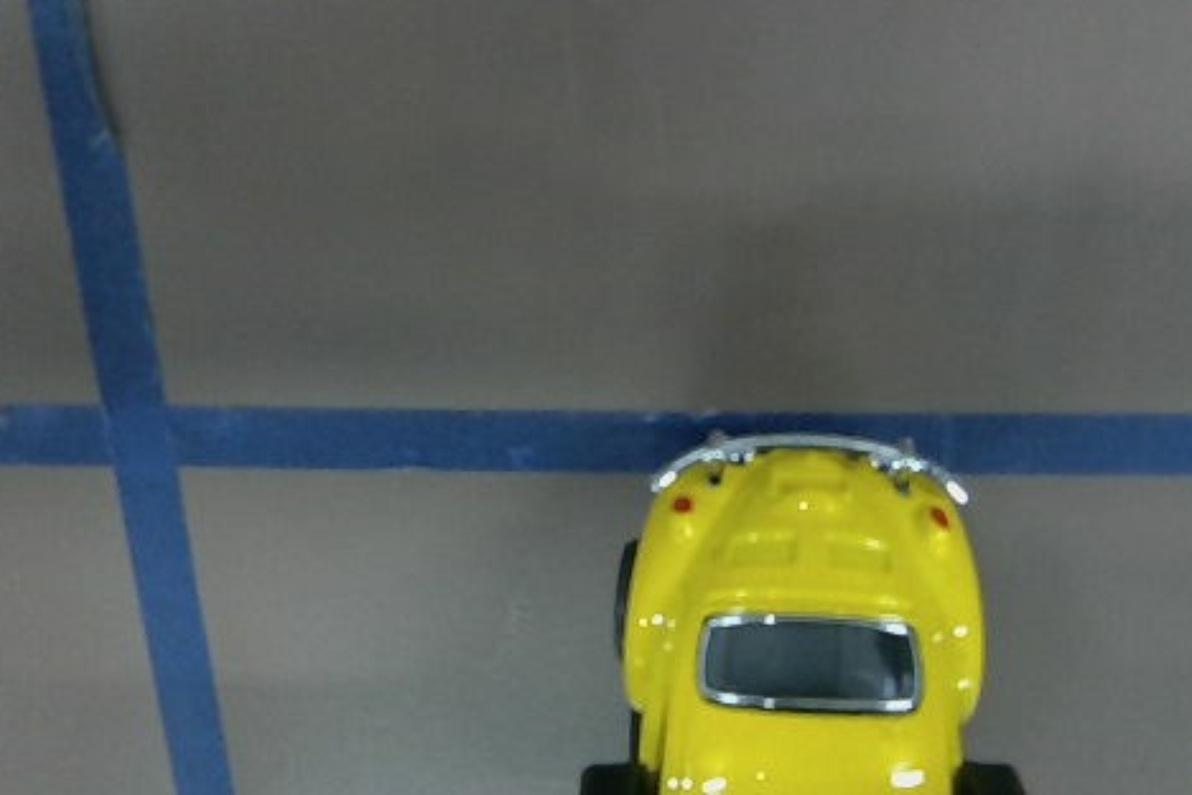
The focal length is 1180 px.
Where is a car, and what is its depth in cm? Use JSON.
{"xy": [801, 612], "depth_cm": 14.0}
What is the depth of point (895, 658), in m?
0.140
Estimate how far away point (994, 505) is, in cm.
18.2
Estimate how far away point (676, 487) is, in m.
0.154
